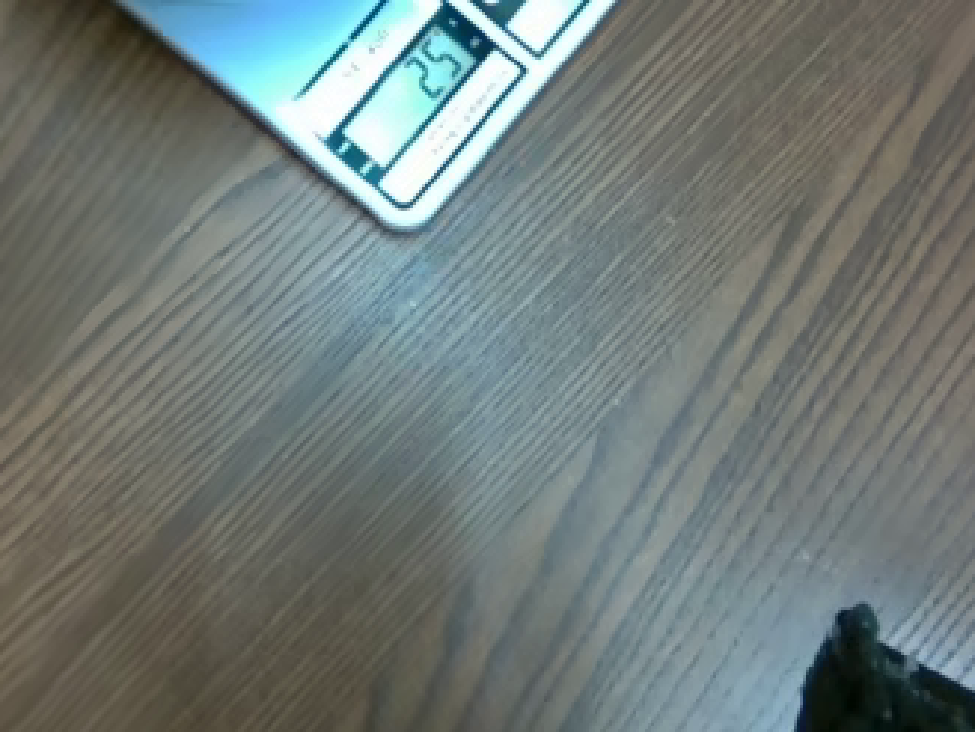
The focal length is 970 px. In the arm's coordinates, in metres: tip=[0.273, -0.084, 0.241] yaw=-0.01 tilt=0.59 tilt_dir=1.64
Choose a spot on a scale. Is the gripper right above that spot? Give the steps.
Scale: pixel (390, 52)
Spot straight below the gripper: (392, 524)
Error right in the image: about -0.002 m
Error up in the image: about 0.164 m
Image right, in the arm's axes = (cos(yaw), sin(yaw)) = (cos(-0.01), sin(-0.01)) = (1.000, -0.010)
Image up, in the arm's axes = (-sin(yaw), cos(yaw)) = (0.010, 1.000)
Move = error right * image right + error up * image up = -0.002 * (1.000, -0.010) + 0.164 * (0.010, 1.000) = (0.000, 0.164) m
New position = tip + move = (0.273, -0.084) + (0.000, 0.164) = (0.273, 0.080) m
Length of the move = sqrt(0.000^2 + 0.164^2) = 0.164 m
Lined up (within 0.02 m)? 0.164 >= 0.02, so no
